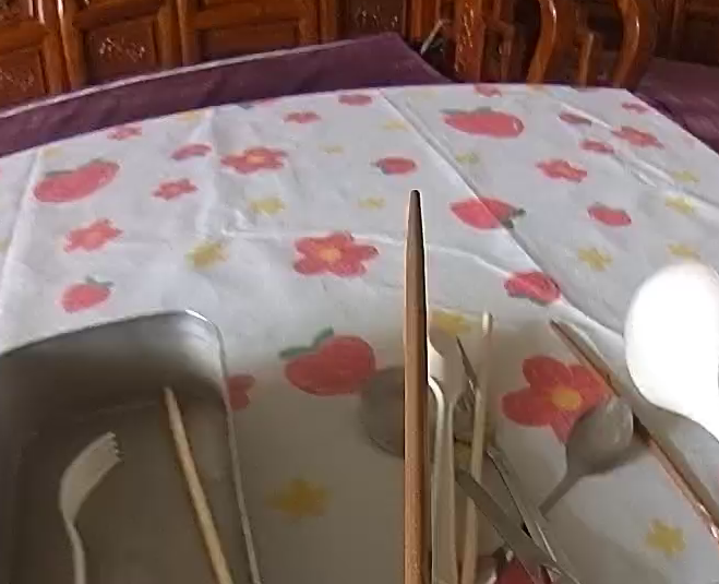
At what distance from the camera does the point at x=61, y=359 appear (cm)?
It's roughly 30.3 cm from the lens.

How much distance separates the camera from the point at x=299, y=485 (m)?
It's about 0.292 m away.

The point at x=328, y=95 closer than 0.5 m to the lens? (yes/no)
no

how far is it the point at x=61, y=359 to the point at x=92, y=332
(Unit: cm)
That's roughly 2.1 cm.

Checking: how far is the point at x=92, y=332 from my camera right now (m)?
Around 0.304 m.

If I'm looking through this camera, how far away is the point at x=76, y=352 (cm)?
Looks like 30.4 cm.

